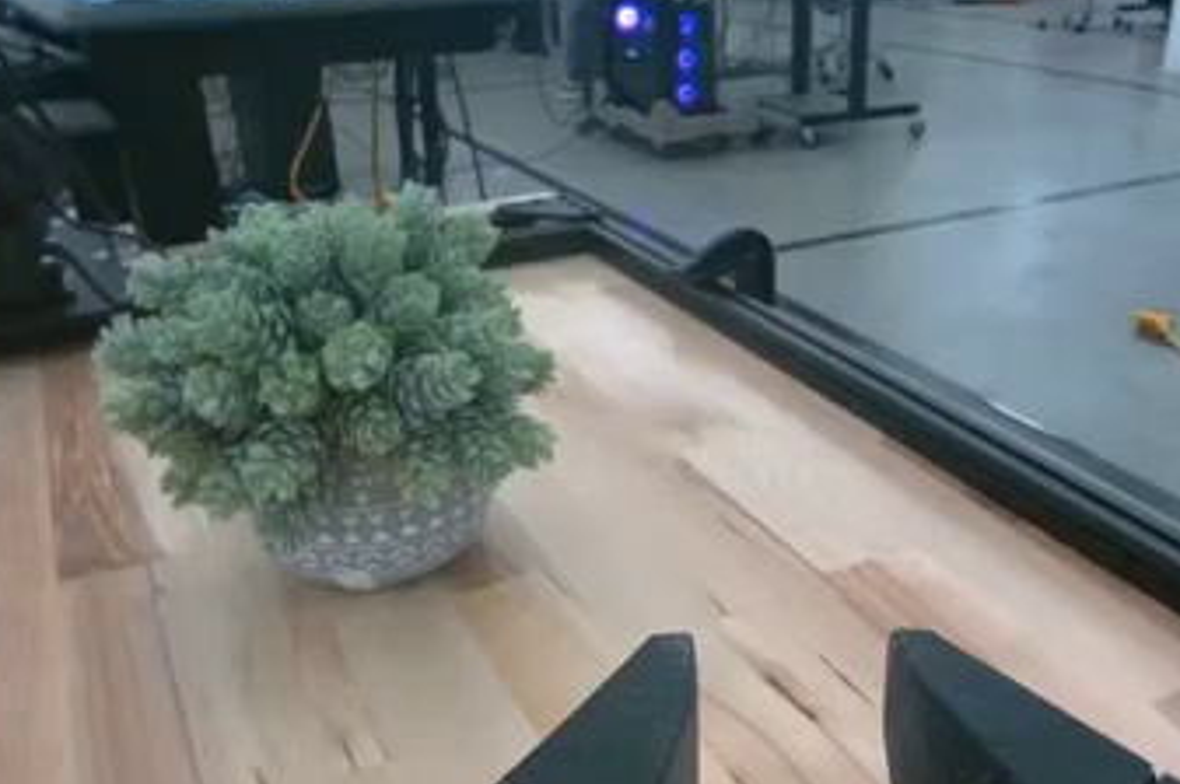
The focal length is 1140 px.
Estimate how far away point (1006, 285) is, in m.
3.183
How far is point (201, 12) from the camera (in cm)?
101.4
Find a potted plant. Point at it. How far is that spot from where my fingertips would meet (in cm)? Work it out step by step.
Where the fingertips would meet: at (791, 669), depth ≈ 10.9 cm
Potted plant: at (323, 365), depth ≈ 35.3 cm
Ahead = object depth − fingertip depth = 35.3 − 10.9 = 24.4 cm
Right of the fingertips ≈ -12.2 cm
Down from the fingertips ≈ -5.3 cm
Straight-line distance = √(ahead² + right² + down²) = √(24.4² + (-12.2)² + (-5.3)²) = 27.8 cm
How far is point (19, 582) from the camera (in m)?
0.439
